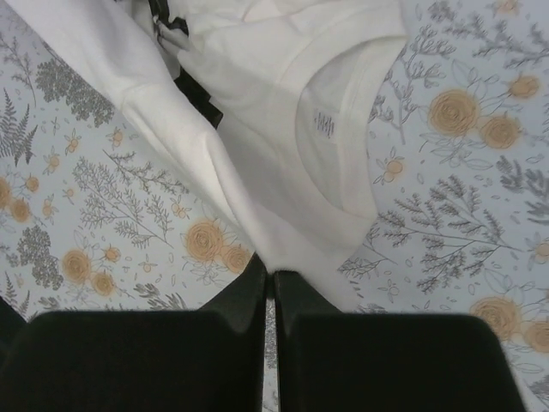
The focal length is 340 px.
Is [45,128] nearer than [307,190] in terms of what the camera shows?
No

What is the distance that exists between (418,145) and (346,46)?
0.354 ft

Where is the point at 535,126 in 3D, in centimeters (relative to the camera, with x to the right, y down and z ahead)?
(21.4, -6.8, 27.3)

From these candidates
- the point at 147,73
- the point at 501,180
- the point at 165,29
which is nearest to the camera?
the point at 147,73

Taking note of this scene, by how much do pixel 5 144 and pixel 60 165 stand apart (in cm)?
8.8

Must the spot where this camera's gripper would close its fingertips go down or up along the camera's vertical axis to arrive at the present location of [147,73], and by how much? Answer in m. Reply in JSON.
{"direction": "up", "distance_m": 0.095}

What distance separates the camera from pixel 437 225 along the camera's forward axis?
0.30 metres

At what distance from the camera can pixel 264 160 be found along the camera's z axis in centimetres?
32.8

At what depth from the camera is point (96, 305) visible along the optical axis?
1.299 feet

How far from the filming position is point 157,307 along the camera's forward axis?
374mm

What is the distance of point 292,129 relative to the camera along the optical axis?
0.31m

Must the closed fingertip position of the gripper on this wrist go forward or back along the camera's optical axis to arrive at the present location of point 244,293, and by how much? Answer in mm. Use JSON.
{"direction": "back", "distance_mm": 58}

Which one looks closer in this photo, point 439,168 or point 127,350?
point 127,350

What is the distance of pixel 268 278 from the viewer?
0.365 feet

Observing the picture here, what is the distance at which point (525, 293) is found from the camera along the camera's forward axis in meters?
0.28

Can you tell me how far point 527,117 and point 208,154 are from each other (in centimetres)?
26.9

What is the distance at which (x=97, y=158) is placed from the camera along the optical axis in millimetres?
383

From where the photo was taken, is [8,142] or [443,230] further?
[8,142]

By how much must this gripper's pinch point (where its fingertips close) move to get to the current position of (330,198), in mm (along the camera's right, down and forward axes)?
(54, -30, 169)

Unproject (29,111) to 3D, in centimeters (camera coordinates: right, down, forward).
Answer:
(-29.7, -11.9, 40.3)

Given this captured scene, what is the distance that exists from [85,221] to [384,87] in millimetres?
356

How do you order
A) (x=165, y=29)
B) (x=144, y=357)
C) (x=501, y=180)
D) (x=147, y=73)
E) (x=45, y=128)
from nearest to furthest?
(x=144, y=357)
(x=147, y=73)
(x=501, y=180)
(x=165, y=29)
(x=45, y=128)

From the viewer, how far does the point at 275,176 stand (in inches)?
12.79

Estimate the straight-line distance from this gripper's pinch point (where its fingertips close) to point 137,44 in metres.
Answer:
0.16

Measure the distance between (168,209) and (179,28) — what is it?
18.2cm

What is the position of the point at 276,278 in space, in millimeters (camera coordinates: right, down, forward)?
(1, 21, 105)

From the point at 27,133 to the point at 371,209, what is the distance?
41.2 cm
